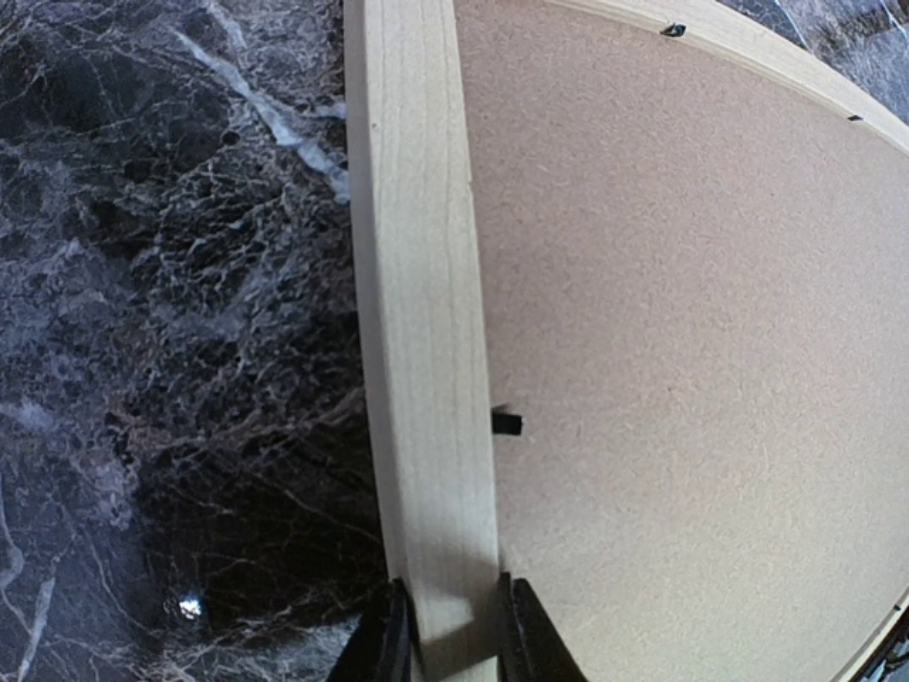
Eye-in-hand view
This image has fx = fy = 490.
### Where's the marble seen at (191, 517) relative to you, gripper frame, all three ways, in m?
0.06 m to the left, 0.01 m up and 0.01 m forward to reach the marble seen at (191, 517).

